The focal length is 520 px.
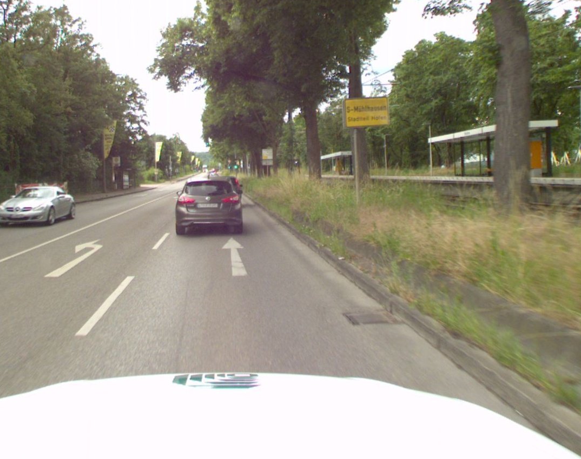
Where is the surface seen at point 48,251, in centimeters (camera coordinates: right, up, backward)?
(-513, -47, -1053)

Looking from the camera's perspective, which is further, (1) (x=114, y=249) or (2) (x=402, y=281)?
(1) (x=114, y=249)

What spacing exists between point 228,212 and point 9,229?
730cm

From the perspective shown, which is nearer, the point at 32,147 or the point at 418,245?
the point at 418,245

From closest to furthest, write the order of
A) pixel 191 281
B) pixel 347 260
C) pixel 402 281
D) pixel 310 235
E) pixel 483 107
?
pixel 402 281, pixel 191 281, pixel 347 260, pixel 310 235, pixel 483 107

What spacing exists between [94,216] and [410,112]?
3915cm

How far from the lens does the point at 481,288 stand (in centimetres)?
529

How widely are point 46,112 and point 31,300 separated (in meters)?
28.4

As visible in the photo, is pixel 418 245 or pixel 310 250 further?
pixel 310 250

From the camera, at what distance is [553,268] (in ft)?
14.5

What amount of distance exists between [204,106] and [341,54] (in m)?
33.2

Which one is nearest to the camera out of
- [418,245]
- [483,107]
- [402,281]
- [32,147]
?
[402,281]

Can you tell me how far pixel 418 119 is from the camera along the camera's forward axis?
1936 inches

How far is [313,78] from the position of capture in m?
19.8

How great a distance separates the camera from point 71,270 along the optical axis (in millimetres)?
8436

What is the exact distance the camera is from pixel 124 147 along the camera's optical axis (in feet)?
198

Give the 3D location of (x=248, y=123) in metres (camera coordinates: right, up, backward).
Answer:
(-3.41, 8.08, -39.85)

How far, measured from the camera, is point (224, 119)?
40.8m

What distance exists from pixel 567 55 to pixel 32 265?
32.5 metres

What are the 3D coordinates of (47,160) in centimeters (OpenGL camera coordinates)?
(-1669, 461, -3358)

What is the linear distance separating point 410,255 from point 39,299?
4.69 meters

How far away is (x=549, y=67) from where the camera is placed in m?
31.3

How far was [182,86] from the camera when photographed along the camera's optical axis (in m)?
24.4
